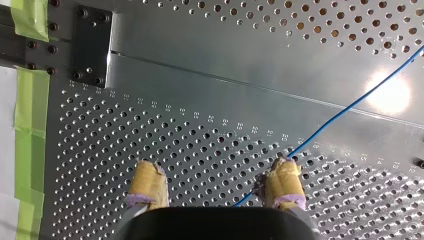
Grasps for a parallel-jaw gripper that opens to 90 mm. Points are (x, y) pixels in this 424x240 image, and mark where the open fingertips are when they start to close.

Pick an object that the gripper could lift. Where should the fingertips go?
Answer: [[316, 117], [331, 132]]

